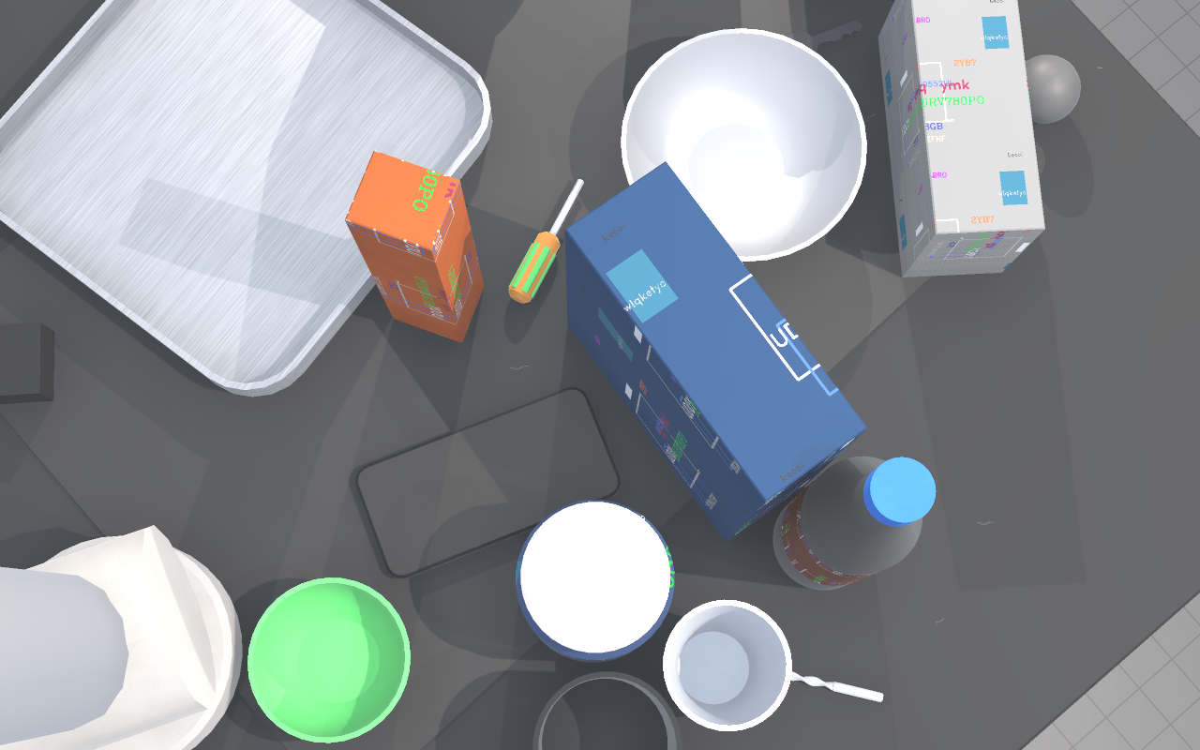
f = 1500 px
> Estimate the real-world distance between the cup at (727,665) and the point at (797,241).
25.8 cm
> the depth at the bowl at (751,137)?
95.5 cm
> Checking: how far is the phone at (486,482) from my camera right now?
90.2 cm
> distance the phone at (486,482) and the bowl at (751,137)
27.7 cm
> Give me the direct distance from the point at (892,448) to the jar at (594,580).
22.7 cm
